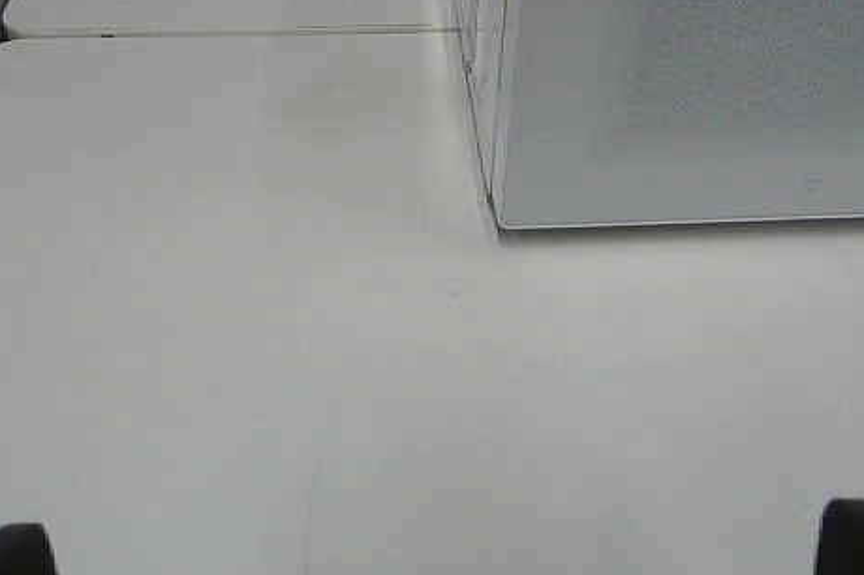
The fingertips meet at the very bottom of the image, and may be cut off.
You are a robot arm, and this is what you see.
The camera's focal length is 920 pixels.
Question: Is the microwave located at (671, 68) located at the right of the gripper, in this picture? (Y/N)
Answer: Y.

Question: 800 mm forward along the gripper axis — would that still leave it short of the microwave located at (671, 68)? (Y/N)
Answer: N.

